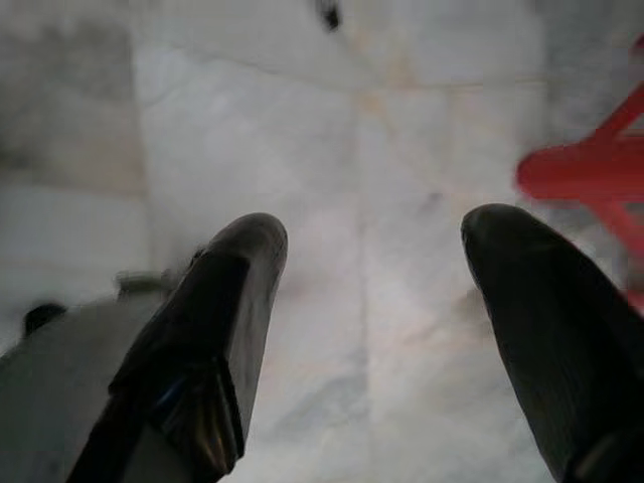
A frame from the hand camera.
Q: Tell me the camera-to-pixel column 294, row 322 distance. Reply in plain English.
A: Looks like 0.681 m.
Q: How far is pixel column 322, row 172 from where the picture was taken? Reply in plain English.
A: That's 0.650 m.
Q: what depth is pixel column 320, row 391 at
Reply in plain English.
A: Close to 0.716 m.
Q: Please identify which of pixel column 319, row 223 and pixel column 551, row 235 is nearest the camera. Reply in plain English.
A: Pixel column 551, row 235 is closest.
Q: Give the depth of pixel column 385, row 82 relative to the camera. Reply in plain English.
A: The depth is 0.643 m.
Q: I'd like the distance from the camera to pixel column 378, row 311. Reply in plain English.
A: Depth: 0.700 m.
